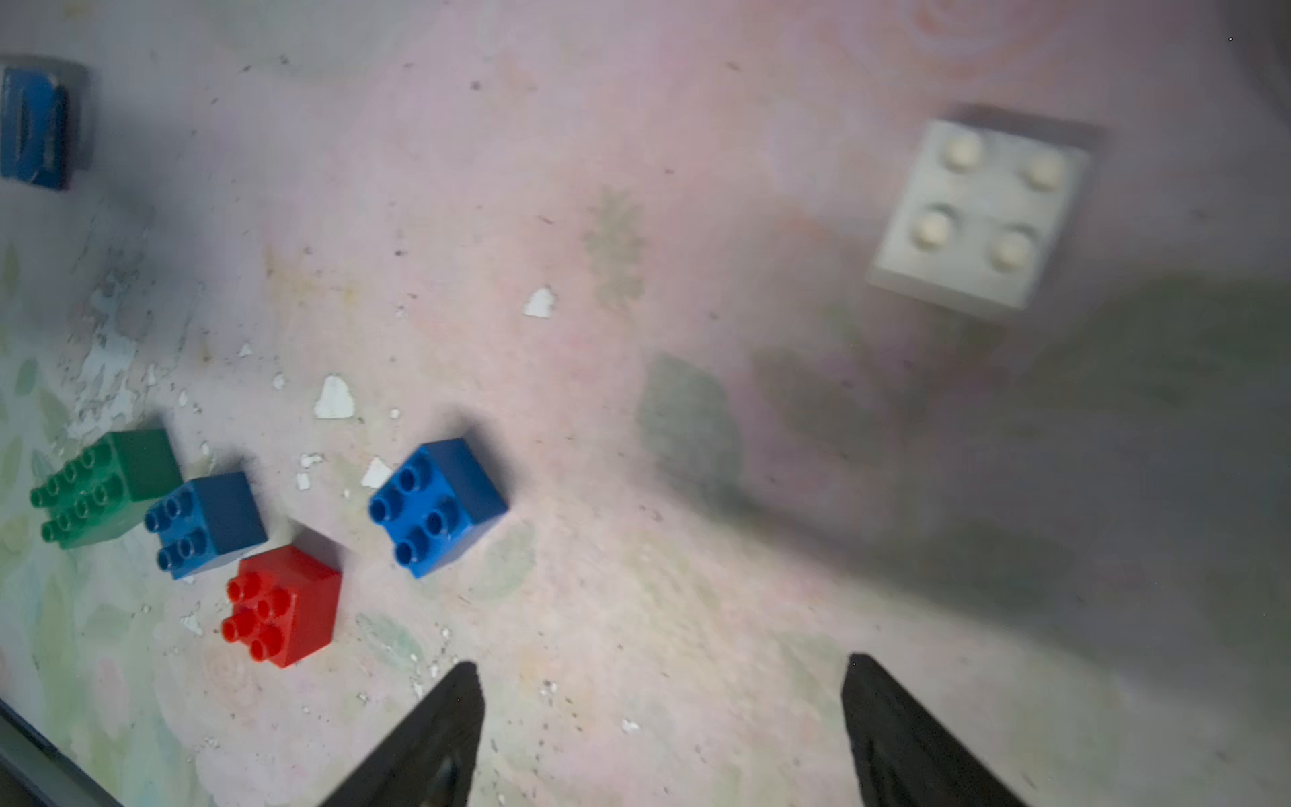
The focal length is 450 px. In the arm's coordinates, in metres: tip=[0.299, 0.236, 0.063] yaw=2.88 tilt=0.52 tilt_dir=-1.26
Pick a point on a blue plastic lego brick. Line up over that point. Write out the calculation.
Blue plastic lego brick: pixel (437, 506)
Spot straight below the gripper: (701, 579)
Error right in the image ~ -0.081 m
Error up in the image ~ 0.021 m
Image right, in the arm's axes = (cos(yaw), sin(yaw)) = (cos(2.88), sin(2.88)) = (-0.966, 0.259)
Image up, in the arm's axes = (-sin(yaw), cos(yaw)) = (-0.259, -0.966)
Move = error right * image right + error up * image up = -0.081 * (-0.966, 0.259) + 0.021 * (-0.259, -0.966) = (0.073, -0.041) m
New position = tip + move = (0.299, 0.236) + (0.073, -0.041) = (0.372, 0.195) m
Length of the move = sqrt(0.073**2 + (-0.041)**2) = 0.084 m
Lined up already (within 0.02 m)? 0.084 >= 0.02, so no
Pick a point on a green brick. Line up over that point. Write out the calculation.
Green brick: pixel (141, 472)
Spot straight below the gripper: (701, 579)
Error right in the image ~ -0.255 m
Error up in the image ~ 0.022 m
Image right, in the arm's axes = (cos(yaw), sin(yaw)) = (cos(2.88), sin(2.88)) = (-0.966, 0.259)
Image up, in the arm's axes = (-sin(yaw), cos(yaw)) = (-0.259, -0.966)
Move = error right * image right + error up * image up = -0.255 * (-0.966, 0.259) + 0.022 * (-0.259, -0.966) = (0.241, -0.087) m
New position = tip + move = (0.299, 0.236) + (0.241, -0.087) = (0.540, 0.149) m
Length of the move = sqrt(0.241**2 + (-0.087)**2) = 0.256 m
Lined up already (within 0.02 m)? 0.256 >= 0.02, so no
